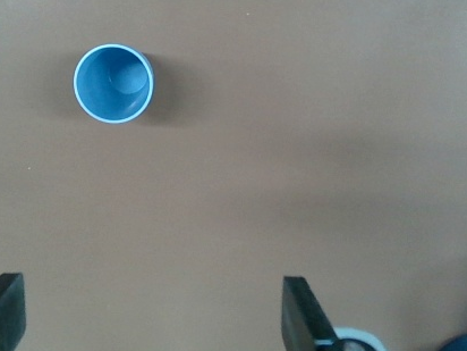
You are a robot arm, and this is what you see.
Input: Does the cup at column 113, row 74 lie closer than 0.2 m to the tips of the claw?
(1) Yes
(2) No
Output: (2)
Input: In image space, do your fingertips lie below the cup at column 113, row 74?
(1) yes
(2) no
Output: (1)
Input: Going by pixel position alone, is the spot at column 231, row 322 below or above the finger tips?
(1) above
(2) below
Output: (2)
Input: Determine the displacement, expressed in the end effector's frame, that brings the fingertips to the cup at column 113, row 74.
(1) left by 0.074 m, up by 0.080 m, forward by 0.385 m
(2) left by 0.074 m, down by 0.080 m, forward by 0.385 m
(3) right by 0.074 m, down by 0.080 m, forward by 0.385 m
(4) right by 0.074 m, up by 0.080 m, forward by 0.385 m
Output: (1)
